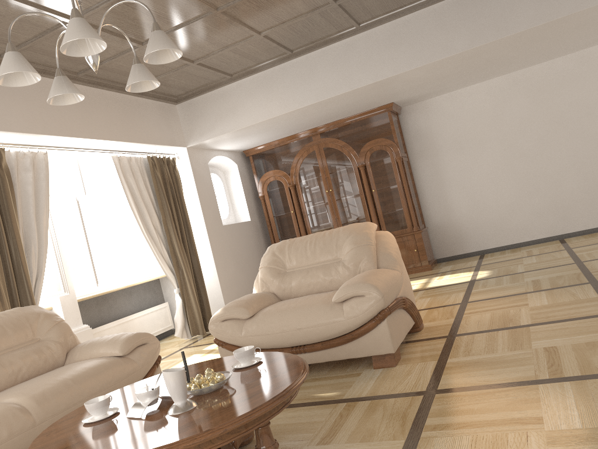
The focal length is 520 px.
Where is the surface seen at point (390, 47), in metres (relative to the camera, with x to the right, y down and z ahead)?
(0.97, -1.88, 5.49)

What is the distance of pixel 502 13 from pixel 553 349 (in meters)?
3.60

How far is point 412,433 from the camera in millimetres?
2207

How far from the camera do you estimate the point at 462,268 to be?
644cm

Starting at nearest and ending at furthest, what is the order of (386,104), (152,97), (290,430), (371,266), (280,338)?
(290,430) < (280,338) < (371,266) < (152,97) < (386,104)

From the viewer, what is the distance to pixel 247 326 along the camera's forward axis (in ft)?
11.6

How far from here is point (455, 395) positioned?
250 cm

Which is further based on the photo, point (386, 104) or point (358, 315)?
point (386, 104)

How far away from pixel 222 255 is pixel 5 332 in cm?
364

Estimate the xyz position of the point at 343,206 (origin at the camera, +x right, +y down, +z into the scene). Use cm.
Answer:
(63, -26, 735)

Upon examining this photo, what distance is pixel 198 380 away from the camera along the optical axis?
2145 millimetres

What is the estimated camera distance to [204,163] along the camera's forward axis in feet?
22.5

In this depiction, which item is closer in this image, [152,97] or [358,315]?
[358,315]

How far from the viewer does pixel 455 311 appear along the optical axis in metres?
4.22

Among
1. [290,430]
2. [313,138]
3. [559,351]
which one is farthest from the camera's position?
[313,138]

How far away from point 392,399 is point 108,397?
4.51 ft

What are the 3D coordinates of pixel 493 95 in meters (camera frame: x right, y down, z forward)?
(2.63, -1.75, 7.00)

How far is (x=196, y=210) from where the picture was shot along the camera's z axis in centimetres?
659

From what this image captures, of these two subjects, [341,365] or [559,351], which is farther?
[341,365]

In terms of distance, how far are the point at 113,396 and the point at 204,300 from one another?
3823 mm

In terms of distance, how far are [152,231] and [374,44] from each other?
3.19 meters

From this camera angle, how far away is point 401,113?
7.48 m

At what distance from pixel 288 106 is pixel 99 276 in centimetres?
301
